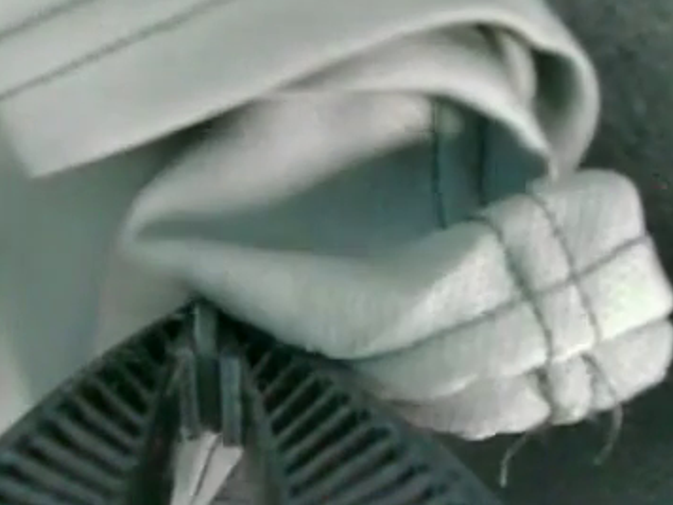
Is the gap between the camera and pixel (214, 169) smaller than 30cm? yes
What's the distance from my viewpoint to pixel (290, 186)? 13.1cm
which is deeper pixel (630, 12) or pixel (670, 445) pixel (670, 445)
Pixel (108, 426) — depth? 10.0cm
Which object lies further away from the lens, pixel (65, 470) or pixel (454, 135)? pixel (454, 135)
